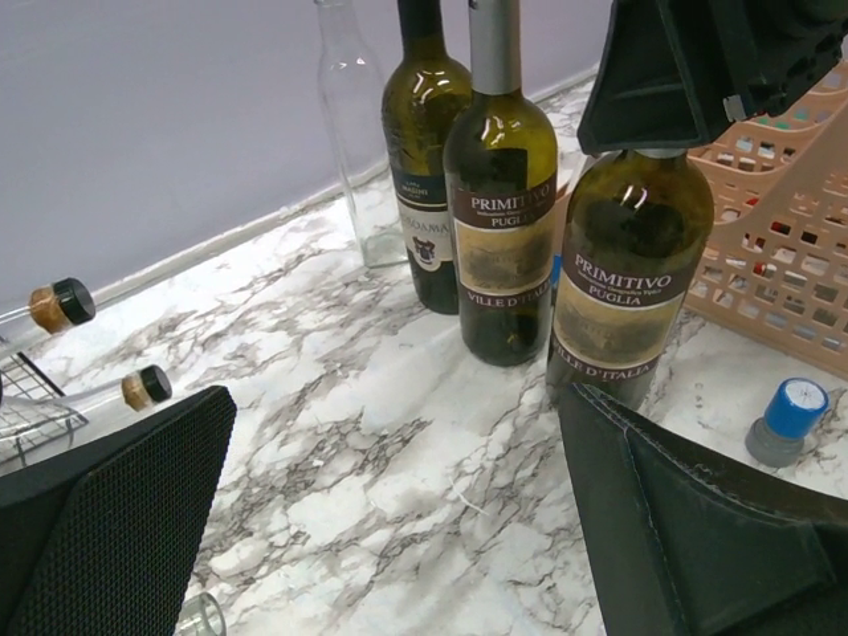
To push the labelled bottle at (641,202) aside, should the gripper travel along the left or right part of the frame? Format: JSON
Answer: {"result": "right"}
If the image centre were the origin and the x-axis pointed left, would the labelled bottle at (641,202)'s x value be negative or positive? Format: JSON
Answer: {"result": "negative"}
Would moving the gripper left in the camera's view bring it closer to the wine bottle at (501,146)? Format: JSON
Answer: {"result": "no"}
